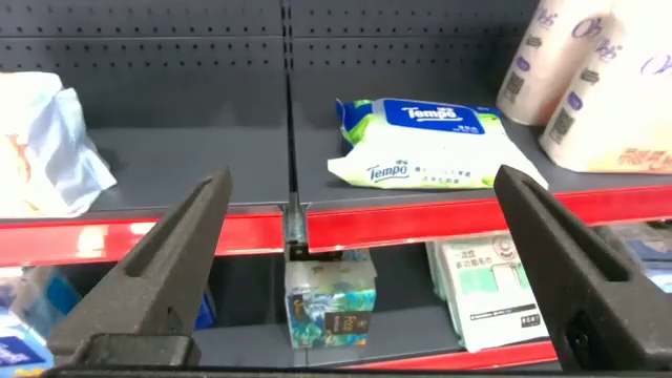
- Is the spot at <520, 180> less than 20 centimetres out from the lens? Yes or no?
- Yes.
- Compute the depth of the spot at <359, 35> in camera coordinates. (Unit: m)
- About 0.521 metres.
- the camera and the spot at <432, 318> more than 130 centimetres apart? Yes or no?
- No.
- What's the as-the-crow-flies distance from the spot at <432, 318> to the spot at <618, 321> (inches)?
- Looks like 26.5 inches.
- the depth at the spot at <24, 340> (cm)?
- About 51.6 centimetres.
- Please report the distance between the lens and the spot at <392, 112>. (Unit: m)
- Estimated at 0.340 metres.
